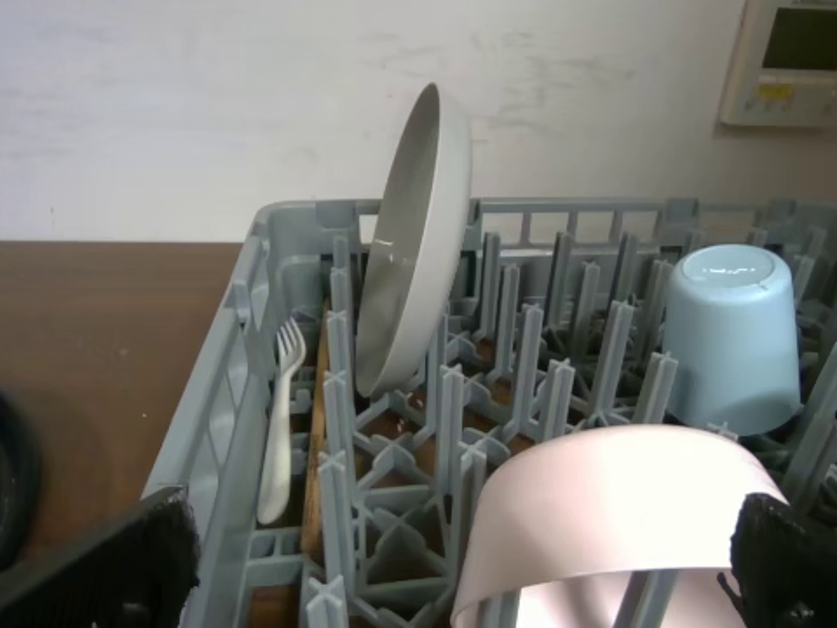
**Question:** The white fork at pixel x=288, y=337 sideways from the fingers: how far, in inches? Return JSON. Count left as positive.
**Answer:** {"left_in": 4.8}

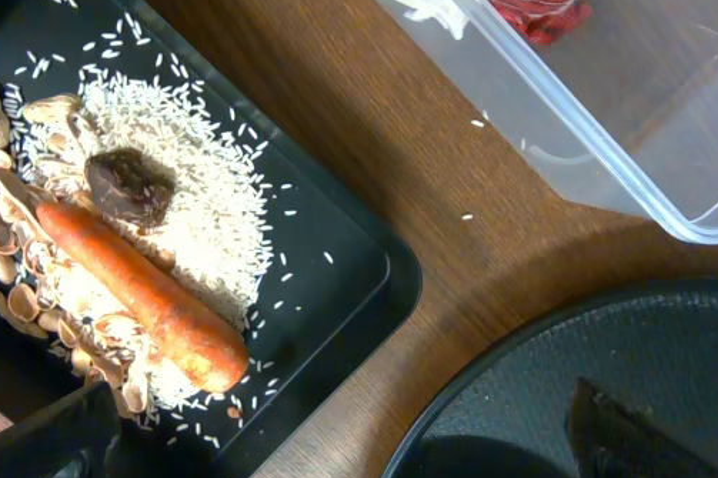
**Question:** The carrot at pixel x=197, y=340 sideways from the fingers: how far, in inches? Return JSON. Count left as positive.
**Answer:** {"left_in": 2.8}

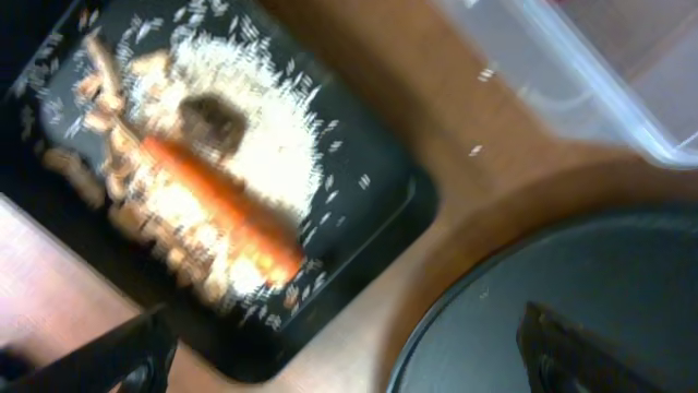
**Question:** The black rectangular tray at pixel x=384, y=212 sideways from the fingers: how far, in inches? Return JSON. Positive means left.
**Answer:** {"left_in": -0.9}

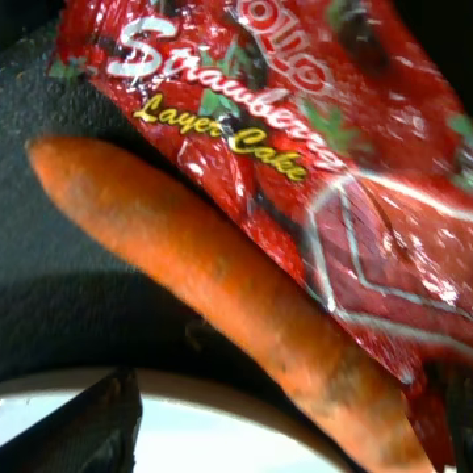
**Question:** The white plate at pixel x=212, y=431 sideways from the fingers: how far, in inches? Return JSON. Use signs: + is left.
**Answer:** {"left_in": 1.0}

